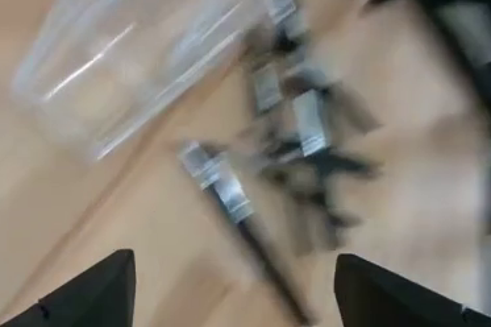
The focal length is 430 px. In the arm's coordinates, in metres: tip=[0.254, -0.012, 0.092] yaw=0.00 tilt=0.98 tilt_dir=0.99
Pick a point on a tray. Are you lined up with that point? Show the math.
Tray: at (133, 46)
Spot straight below the gripper: (84, 315)
Gap right in the image ≈ 0.008 m
Gap up in the image ≈ 0.142 m
Image right, in the arm's axes = (cos(yaw), sin(yaw)) = (cos(0.00), sin(0.00)) = (1.000, 0.000)
Image up, in the arm's axes = (-sin(yaw), cos(yaw)) = (0.000, 1.000)
Move = gap right × image right + gap up × image up = 0.008 × (1.000, 0.000) + 0.142 × (0.000, 1.000) = (0.008, 0.142) m
Goal = tip + move = (0.254, -0.012) + (0.008, 0.142) = (0.262, 0.130) m
Distance to move = √(0.008² + 0.142²) = 0.142 m
Lined up (within 0.02 m)? 0.142 ≥ 0.02, so no
